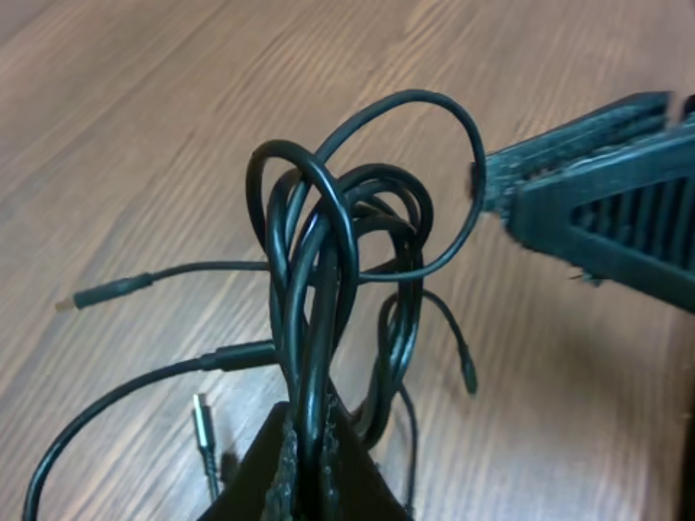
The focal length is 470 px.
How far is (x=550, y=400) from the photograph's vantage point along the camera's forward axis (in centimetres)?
36.7

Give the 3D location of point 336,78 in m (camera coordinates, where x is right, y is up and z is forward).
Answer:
(-0.012, 0.195, 0.505)

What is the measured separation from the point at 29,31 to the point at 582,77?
62.1cm

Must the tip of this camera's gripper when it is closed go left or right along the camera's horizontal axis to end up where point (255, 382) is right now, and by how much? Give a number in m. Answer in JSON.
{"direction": "left", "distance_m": 0.062}

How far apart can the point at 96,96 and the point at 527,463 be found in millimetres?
511

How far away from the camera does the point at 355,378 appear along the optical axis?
0.358m

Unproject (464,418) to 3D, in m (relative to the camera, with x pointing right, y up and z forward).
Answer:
(0.085, -0.117, 0.354)

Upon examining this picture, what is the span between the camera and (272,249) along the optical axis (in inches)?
4.29

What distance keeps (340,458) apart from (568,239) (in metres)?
0.096

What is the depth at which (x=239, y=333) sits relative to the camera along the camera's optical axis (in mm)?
365

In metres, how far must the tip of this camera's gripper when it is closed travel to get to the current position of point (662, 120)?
0.173

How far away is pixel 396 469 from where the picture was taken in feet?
1.091

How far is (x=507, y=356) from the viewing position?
379mm

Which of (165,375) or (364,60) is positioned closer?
(165,375)

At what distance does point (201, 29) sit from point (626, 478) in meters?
0.582

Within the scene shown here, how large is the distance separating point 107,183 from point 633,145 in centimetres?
41.5

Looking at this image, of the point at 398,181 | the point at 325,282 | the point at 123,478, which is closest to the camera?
the point at 325,282

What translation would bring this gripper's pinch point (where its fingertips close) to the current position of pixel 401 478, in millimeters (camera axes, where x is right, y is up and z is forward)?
(45, -118, 235)

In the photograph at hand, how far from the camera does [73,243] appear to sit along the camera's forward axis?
15.17 inches

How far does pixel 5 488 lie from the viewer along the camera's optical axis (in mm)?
298

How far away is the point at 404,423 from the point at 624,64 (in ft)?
1.604

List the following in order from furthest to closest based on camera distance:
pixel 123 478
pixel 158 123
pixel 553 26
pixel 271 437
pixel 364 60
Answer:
pixel 553 26, pixel 364 60, pixel 158 123, pixel 123 478, pixel 271 437

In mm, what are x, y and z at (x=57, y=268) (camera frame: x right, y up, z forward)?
(-241, -7, 373)

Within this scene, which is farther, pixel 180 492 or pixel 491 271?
pixel 491 271

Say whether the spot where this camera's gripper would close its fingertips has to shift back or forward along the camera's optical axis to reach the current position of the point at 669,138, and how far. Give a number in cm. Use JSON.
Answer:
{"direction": "forward", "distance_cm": 2.9}

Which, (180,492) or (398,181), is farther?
(180,492)

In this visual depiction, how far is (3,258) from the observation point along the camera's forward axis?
37.2 cm
